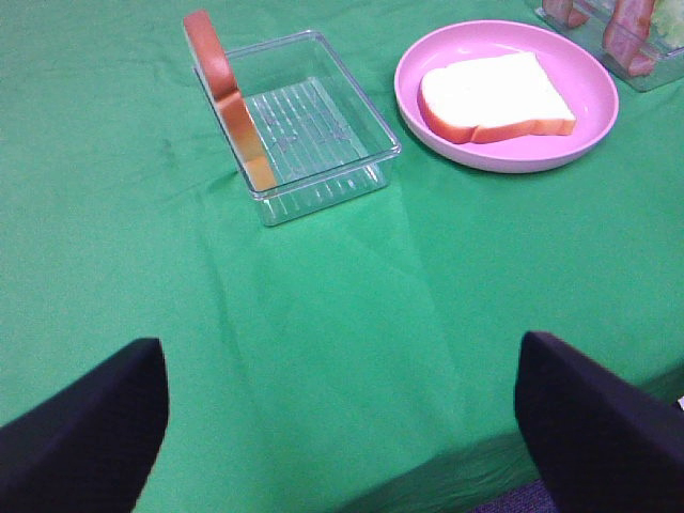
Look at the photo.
What's the camera's distance to the surface at column 506, row 276?
A. 66.9cm
B. 41.9cm

B

What's the camera's distance to the surface at column 258, row 174?
A. 44.6cm
B. 191.1cm
C. 92.4cm

A

What's the camera's distance to the surface at column 48, row 471?
A. 7.4cm
B. 4.1cm

A

What's the camera's distance to the surface at column 491, row 200?
A. 46.6cm
B. 68.5cm

A

